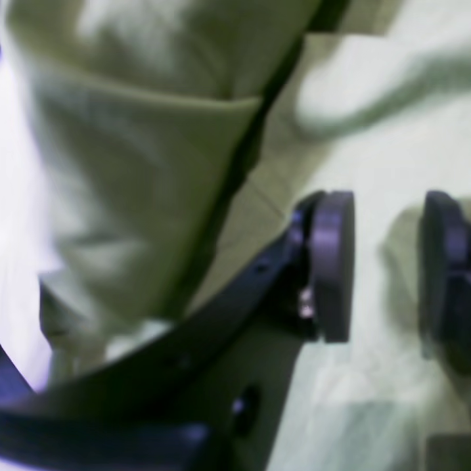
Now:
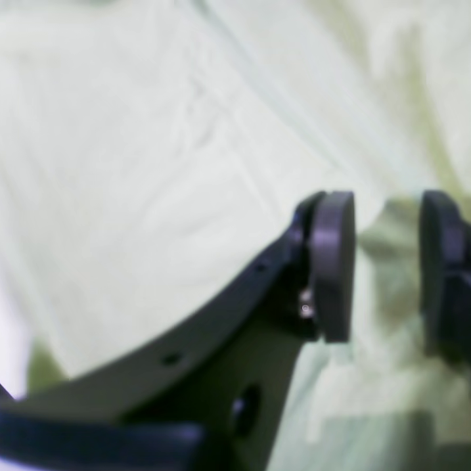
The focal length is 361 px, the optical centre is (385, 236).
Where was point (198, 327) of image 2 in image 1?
on the gripper
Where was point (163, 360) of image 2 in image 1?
on the gripper
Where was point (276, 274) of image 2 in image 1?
on the gripper
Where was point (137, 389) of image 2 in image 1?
on the gripper
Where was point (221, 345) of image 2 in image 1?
on the gripper
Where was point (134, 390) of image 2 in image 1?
on the gripper
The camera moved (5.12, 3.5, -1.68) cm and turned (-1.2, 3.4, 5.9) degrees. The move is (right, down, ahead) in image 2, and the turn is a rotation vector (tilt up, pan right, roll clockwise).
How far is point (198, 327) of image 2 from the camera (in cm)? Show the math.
Match in image 1: it moves with the camera, so can't triangulate
Estimated depth ≈ 6.5 cm
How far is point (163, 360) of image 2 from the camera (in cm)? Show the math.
Match in image 1: it moves with the camera, so can't triangulate
Estimated depth ≈ 5.7 cm
